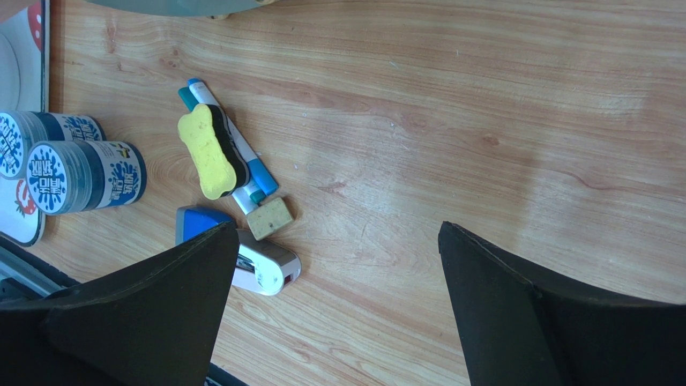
If the small cork cube near (270, 218) were slid right in the camera's view with the gripper held still, would the two get closer? yes
To slide the yellow bone-shaped eraser near (210, 152) away from the centre of the photo, which side of it should you push on, left or right? right
If one arm comes in from the left edge of the photo and another from the right, which arm is farther from the yellow bone-shaped eraser near (210, 152), left or right? right
If the photo is rotated 90 degrees clockwise, which ends up farther left: the blue-and-pink stapler near (265, 269) or the yellow bone-shaped eraser near (210, 152)? the blue-and-pink stapler
